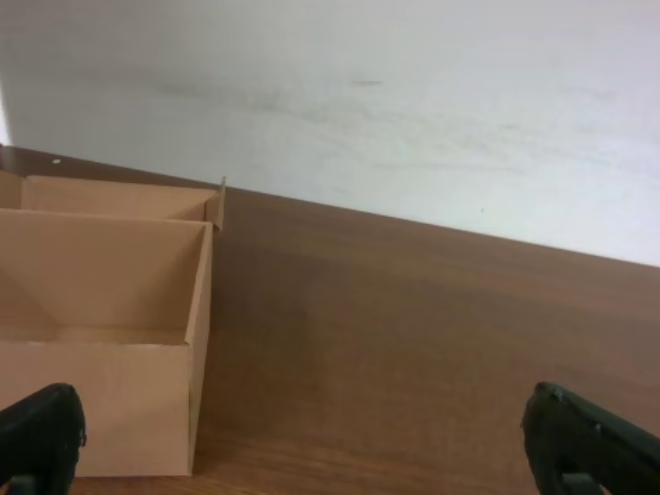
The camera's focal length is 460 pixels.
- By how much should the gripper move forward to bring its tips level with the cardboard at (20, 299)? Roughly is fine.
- 22 cm
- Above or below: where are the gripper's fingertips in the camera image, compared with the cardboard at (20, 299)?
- Below
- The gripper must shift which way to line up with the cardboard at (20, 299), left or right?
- Left
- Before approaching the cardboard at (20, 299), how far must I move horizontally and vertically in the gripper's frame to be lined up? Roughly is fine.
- 22 cm left, then 12 cm down
